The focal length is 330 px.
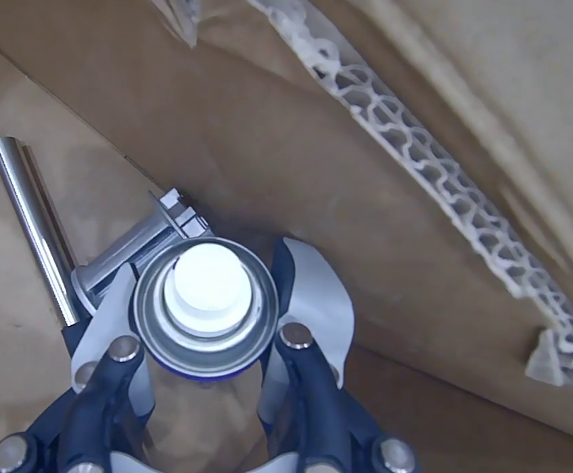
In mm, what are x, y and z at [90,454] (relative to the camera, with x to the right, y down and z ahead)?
(-36, 42, 54)

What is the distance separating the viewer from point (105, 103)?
0.122 metres

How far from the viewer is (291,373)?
0.080 metres

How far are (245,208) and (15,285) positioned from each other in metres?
0.130

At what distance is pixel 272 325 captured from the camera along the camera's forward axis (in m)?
0.091

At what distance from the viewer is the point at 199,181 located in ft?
0.438

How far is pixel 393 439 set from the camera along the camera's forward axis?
7.0 centimetres

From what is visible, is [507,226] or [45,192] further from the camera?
[45,192]

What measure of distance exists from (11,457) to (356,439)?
0.072 meters

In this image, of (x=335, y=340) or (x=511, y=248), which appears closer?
(x=511, y=248)

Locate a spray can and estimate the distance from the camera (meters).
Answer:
(205, 291), 0.080 meters

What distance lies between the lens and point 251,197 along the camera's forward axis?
11.7 centimetres

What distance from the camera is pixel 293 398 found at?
0.076 metres

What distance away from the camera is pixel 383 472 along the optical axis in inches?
2.58

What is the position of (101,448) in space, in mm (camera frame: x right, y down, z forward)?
(-35, 41, 55)

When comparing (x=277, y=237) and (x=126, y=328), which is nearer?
(x=126, y=328)

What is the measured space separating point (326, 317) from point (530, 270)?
0.047 meters

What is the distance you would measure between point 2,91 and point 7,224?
7.1 cm
